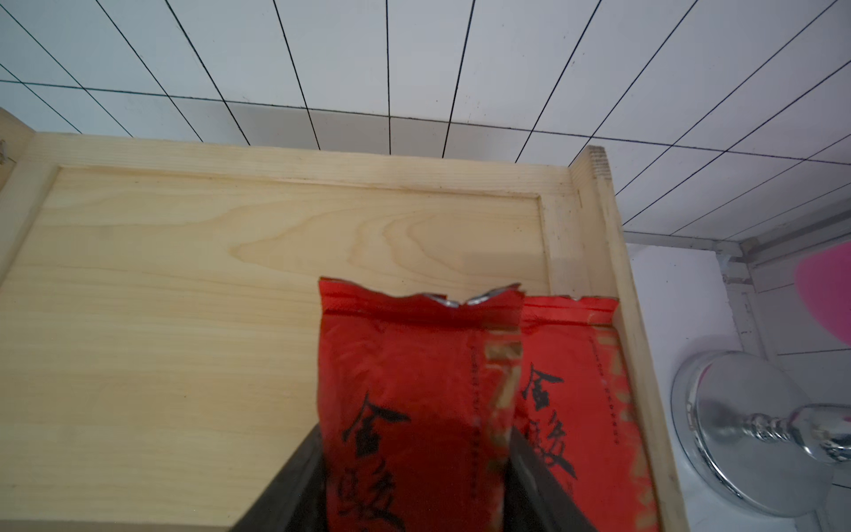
Operator: How much space is there between your fingertips and the red tea bag at column 574, row 420? A rough figure will do. Reply in plain English.
Robot: Distance from the fingertips to the red tea bag at column 574, row 420: 57mm.
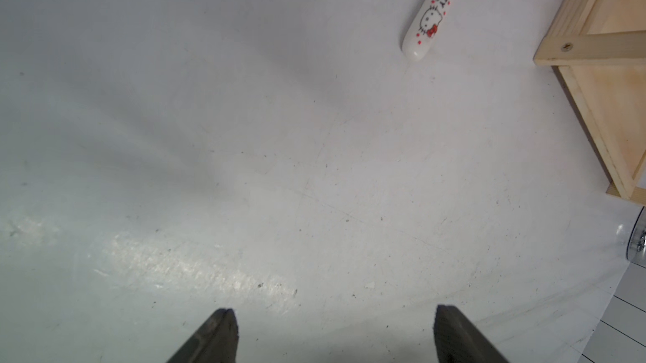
Operator: How much space is there between your fingertips and the white Hello Kitty stick? A rough figure will do. Reply in plain English.
Robot: Distance from the fingertips to the white Hello Kitty stick: 145mm.
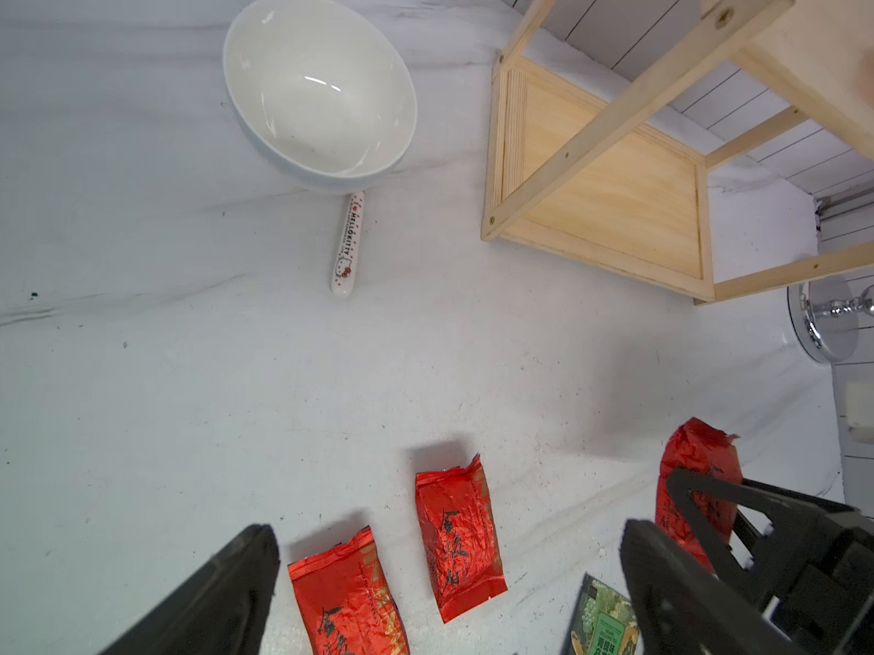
Operator: How much space is there between your fingertips and the red tea bag at column 455, row 514? A rough figure will do. Reply in plain English.
Robot: Distance from the fingertips to the red tea bag at column 455, row 514: 183mm.
